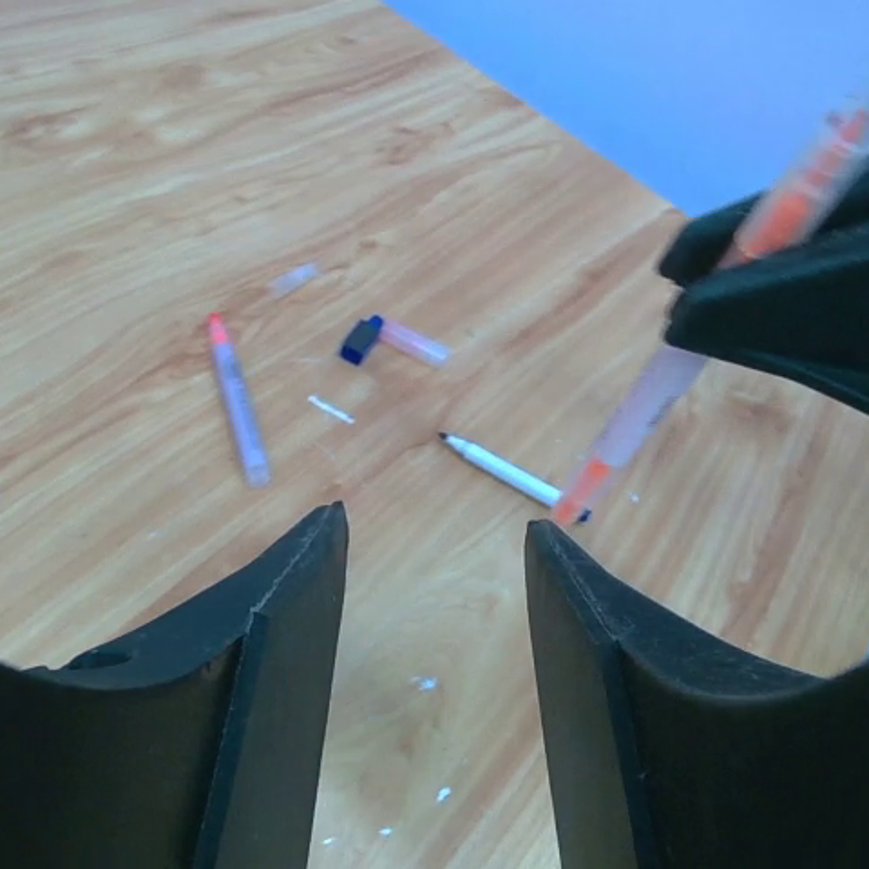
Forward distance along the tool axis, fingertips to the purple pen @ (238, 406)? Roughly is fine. 14 cm.
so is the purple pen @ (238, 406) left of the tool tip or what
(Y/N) Y.
